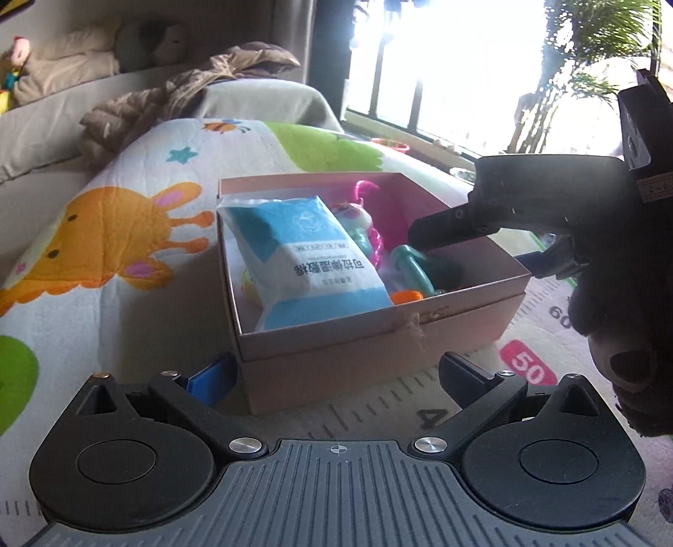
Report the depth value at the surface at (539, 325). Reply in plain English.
Its depth is about 25.5cm.
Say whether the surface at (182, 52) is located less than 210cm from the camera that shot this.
yes
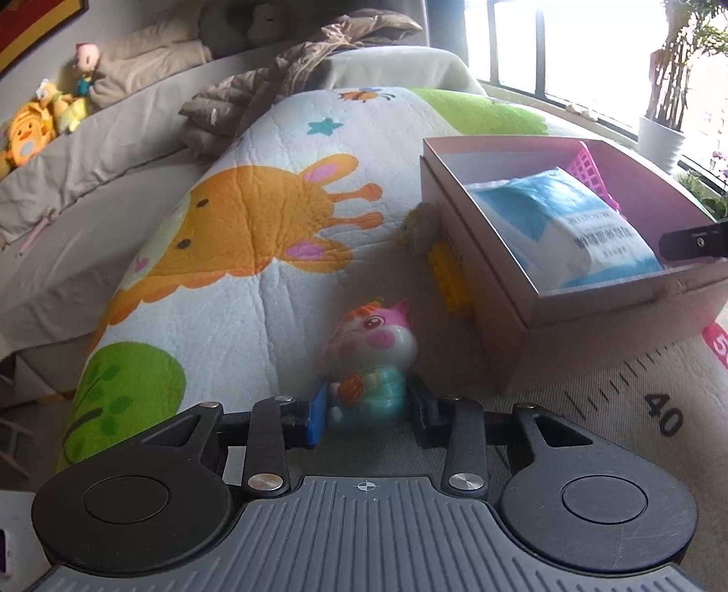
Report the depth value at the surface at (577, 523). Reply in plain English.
Its depth is about 4.2cm.
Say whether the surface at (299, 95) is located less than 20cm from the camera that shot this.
no
